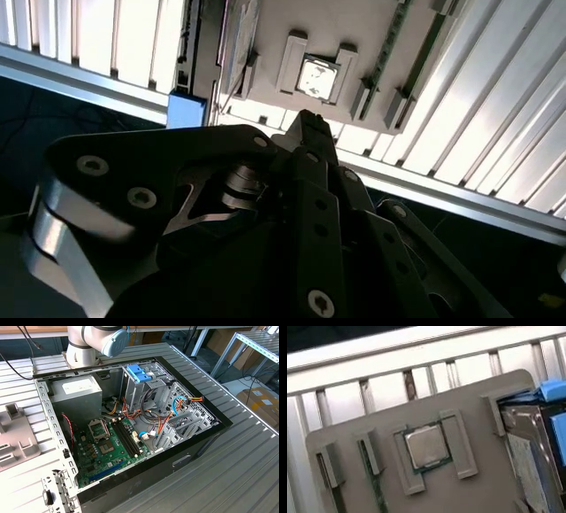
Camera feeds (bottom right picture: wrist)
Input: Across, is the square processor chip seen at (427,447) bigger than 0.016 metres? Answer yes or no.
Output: yes
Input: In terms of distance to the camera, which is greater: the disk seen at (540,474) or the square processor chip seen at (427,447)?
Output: square processor chip
